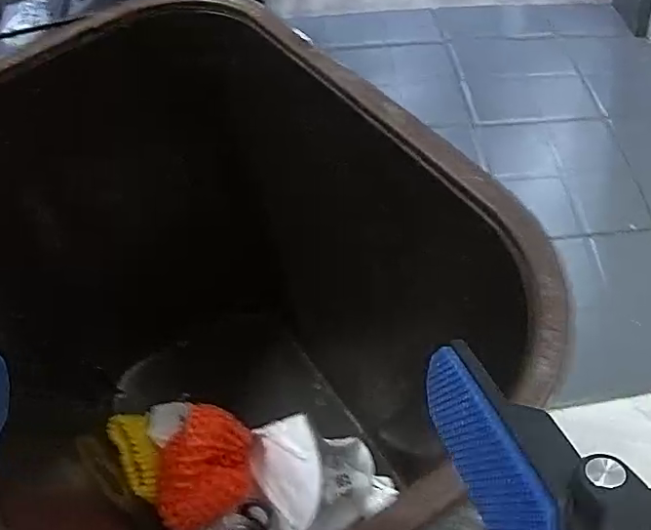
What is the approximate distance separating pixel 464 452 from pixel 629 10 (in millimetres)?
1590

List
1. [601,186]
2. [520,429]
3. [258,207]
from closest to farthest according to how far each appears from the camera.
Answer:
[520,429], [258,207], [601,186]

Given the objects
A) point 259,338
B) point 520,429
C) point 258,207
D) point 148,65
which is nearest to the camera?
point 520,429

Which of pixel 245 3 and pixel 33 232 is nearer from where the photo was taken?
pixel 245 3

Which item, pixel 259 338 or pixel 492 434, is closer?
pixel 492 434

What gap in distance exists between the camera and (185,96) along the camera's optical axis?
0.351 metres

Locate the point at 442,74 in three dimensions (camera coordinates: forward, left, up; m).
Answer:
(1.303, -0.277, 0.422)

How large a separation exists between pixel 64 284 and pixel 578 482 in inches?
15.17

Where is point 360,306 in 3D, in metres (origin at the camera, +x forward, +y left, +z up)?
(0.366, -0.021, -0.026)

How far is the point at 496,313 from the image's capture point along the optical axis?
219 mm

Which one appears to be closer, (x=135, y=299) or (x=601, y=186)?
(x=135, y=299)

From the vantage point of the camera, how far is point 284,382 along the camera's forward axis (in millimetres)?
506

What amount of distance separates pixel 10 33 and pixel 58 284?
441mm

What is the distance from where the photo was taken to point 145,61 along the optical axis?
1.074 ft

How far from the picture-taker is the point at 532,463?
0.272ft

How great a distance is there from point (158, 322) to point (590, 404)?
642mm

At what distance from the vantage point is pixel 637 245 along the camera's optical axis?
0.967 m

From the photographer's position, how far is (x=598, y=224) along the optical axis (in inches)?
39.44

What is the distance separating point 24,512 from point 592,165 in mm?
1135

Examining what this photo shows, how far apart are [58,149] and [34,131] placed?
2.2cm

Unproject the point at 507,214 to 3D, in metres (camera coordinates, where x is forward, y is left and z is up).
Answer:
(0.206, -0.065, 0.016)

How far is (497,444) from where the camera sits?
0.295 feet

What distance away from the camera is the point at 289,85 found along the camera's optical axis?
0.293 metres
